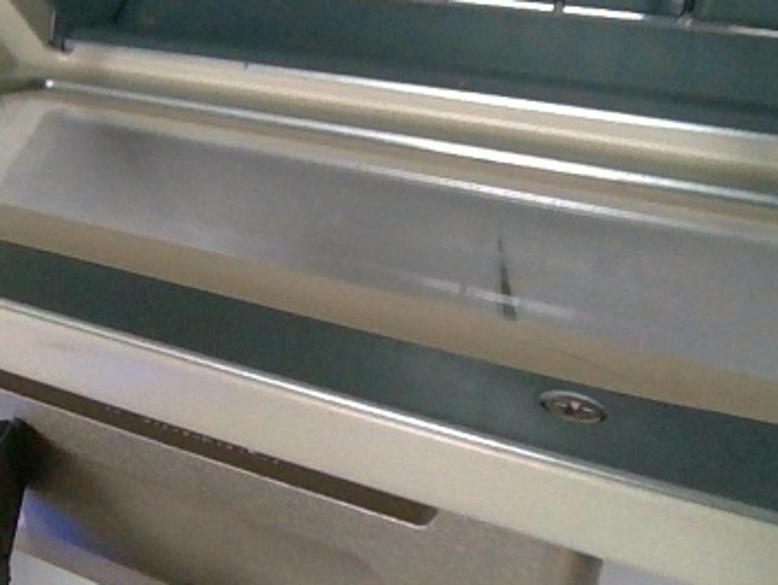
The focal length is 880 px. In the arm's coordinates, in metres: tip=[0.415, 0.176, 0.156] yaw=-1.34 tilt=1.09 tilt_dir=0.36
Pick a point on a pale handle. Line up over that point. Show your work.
Pale handle: pixel (146, 504)
Going straight down, the gripper lands at: (368, 448)
Error right in the picture ≈ -0.024 m
Error up in the picture ≈ -0.007 m
Picture right, in the arm's axes = (cos(yaw), sin(yaw)) = (cos(-1.34), sin(-1.34)) = (0.229, -0.973)
Picture up, in the arm's axes = (-sin(yaw), cos(yaw)) = (0.973, 0.229)
Move = error right × picture right + error up × picture up = -0.024 × (0.229, -0.973) + (-0.007) × (0.973, 0.229) = (-0.012, 0.022) m
Target = tip + move = (0.415, 0.176) + (-0.012, 0.022) = (0.403, 0.198) m
Length of the move = √((-0.012)² + 0.022²) = 0.025 m
Lined up already (within 0.02 m)? 0.025 ≥ 0.02, so no
